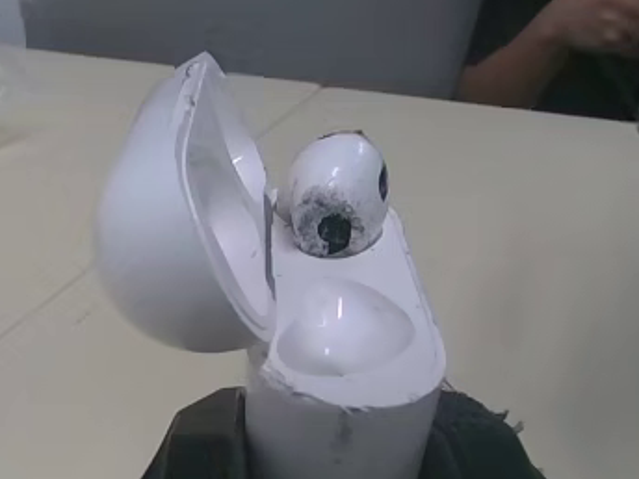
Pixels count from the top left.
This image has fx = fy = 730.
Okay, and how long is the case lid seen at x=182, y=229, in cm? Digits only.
3.2

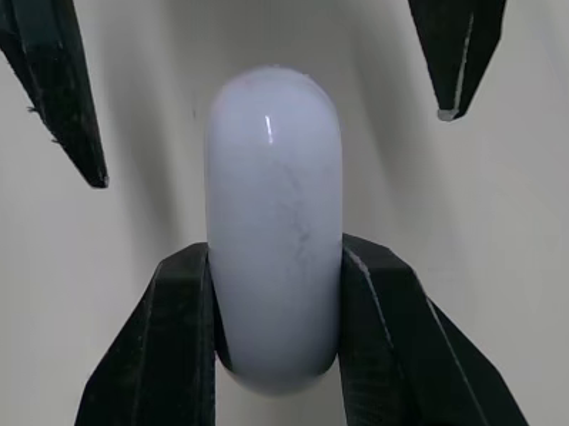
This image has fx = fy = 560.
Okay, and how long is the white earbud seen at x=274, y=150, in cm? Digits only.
4.8

